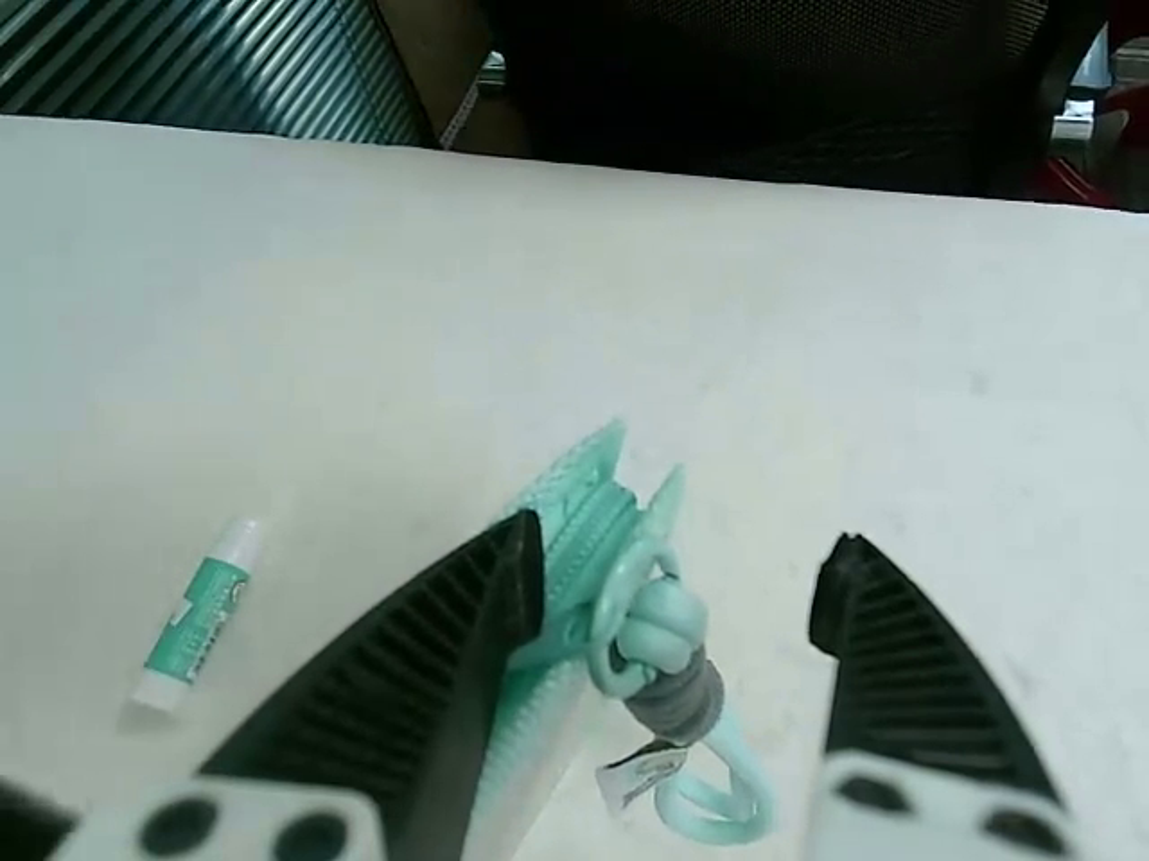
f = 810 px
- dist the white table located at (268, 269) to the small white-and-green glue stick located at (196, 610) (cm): 14.9
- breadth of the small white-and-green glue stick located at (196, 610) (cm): 1.8
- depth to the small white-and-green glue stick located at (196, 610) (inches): 11.9
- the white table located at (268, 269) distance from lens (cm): 36.2
